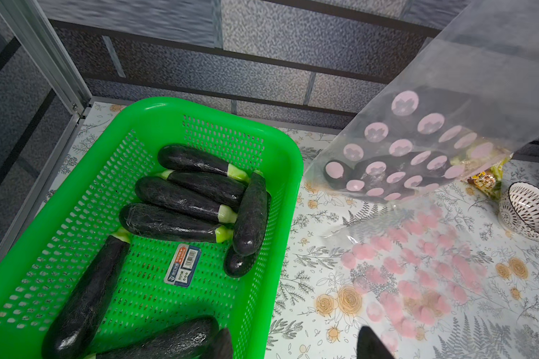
Input: Distance, please: fingertips to the eggplant @ (70, 335). No need to be exact.
Output: 29 centimetres
Input: Project the fingertip-to-green basket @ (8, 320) vector onto the approach axis: how long is it? No need to be exact.
Output: 9 centimetres
Input: Find the left/right offset of the green basket relative to the tips of the gripper. No need to be exact.
Output: Left: 25 centimetres
